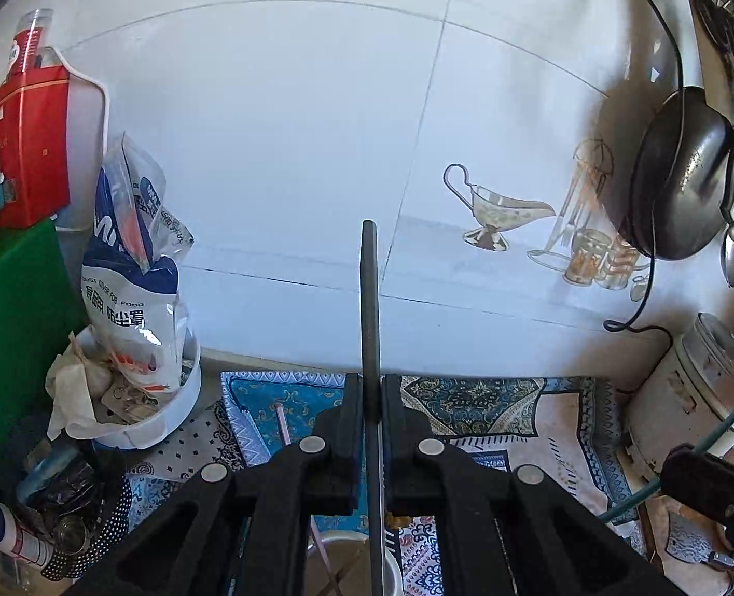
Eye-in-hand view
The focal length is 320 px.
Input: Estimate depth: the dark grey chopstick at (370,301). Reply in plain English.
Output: It's 13.5 centimetres away.
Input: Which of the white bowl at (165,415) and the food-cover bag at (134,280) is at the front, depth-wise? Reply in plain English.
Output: The nearer one is the food-cover bag.
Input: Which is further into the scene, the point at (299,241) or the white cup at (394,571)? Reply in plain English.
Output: Probably the point at (299,241).
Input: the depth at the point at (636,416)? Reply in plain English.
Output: Looks like 38.7 centimetres.
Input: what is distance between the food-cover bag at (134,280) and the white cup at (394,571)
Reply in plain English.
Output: Best guess: 30.8 centimetres.
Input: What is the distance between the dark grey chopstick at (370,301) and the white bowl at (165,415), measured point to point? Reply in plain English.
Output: Somewhere around 25.2 centimetres.
